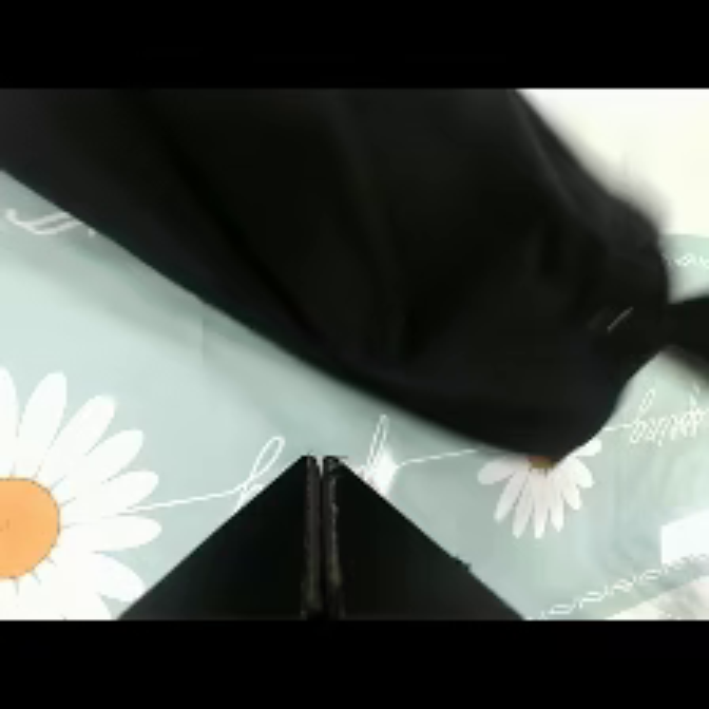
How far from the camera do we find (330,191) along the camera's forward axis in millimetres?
360

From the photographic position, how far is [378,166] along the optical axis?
382mm

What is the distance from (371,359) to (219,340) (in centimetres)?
8.6

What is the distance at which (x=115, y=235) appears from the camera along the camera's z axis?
0.980 feet

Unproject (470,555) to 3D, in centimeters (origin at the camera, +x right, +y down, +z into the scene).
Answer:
(7.9, 10.8, 43.3)

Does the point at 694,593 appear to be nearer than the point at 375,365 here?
No

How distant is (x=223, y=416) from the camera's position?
33.1 centimetres

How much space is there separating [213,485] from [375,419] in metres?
0.094

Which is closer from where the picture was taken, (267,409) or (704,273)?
(267,409)

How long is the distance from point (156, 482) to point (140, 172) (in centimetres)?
12.6

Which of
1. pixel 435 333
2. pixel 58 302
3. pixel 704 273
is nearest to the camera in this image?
pixel 58 302

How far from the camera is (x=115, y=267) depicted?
0.299m

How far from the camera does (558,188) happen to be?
45.7cm

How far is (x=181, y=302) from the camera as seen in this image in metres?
0.317

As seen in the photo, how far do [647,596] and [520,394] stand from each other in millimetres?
214

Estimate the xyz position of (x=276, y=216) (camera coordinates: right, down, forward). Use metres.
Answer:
(-0.024, -0.068, 0.345)

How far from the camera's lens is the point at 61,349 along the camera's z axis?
28.8cm

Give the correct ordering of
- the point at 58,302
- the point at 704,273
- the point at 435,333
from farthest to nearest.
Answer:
1. the point at 704,273
2. the point at 435,333
3. the point at 58,302

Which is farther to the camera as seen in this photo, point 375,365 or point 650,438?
point 650,438

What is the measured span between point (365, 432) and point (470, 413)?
0.076 m

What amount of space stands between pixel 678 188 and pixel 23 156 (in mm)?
451

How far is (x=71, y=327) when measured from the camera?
0.290m

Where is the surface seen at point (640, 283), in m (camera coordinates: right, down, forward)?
(0.211, -0.057, 0.517)
